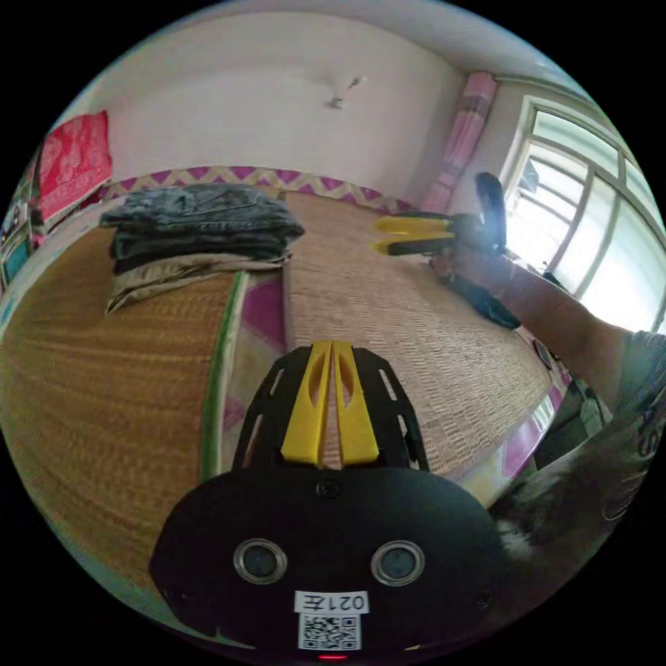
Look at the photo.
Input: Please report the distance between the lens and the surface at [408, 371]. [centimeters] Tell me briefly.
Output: Close to 33.2 centimetres.
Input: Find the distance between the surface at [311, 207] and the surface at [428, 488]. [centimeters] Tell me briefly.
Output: Around 134.5 centimetres, point to point.
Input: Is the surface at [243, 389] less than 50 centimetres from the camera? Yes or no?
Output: Yes
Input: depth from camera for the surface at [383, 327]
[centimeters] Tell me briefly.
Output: 39.9 centimetres or so.
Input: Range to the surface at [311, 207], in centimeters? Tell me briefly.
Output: Roughly 106.4 centimetres.
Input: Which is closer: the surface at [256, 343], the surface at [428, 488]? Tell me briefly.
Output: The surface at [428, 488] is closer to the camera.
